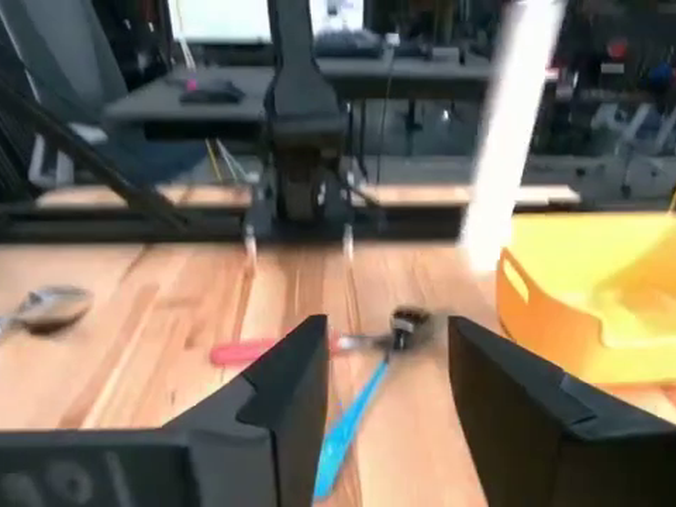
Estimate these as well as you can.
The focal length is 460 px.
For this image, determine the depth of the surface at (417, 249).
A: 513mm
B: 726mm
A
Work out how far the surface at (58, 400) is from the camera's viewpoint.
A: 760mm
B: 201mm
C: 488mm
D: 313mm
D
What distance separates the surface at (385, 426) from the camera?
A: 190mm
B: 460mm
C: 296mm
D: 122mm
C
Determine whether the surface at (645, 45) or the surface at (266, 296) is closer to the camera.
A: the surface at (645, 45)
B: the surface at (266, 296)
B
